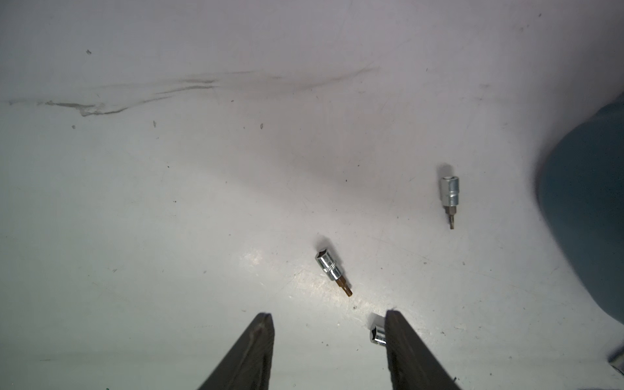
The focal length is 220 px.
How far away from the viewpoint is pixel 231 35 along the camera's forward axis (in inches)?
5.42

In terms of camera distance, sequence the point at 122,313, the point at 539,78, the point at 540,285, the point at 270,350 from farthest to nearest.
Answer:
the point at 122,313 → the point at 540,285 → the point at 539,78 → the point at 270,350

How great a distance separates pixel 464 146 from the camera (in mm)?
141

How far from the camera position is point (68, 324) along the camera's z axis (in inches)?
7.04

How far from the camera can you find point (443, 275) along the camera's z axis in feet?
0.52

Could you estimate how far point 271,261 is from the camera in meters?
0.16

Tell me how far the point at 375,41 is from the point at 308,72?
44 millimetres

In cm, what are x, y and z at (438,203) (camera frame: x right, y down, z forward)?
(8.7, 0.6, 14.9)

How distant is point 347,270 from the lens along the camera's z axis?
161 millimetres

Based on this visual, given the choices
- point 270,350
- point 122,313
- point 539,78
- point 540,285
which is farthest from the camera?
point 122,313

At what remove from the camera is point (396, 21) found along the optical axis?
0.432ft

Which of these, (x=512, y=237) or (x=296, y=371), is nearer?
(x=512, y=237)

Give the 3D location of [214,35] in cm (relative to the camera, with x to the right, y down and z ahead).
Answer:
(-6.0, -9.3, 13.8)

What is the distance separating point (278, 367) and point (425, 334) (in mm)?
118

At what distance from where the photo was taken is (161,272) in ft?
0.55

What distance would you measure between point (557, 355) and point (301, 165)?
0.24 meters

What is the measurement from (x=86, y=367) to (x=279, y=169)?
222 millimetres

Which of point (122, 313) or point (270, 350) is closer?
point (270, 350)

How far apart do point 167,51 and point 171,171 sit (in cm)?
7.1

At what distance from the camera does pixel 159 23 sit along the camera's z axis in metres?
0.14

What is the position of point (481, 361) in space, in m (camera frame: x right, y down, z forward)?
(0.133, 0.122, 0.168)

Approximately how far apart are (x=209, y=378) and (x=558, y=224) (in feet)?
0.70

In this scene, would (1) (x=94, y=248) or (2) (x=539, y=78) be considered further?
(1) (x=94, y=248)
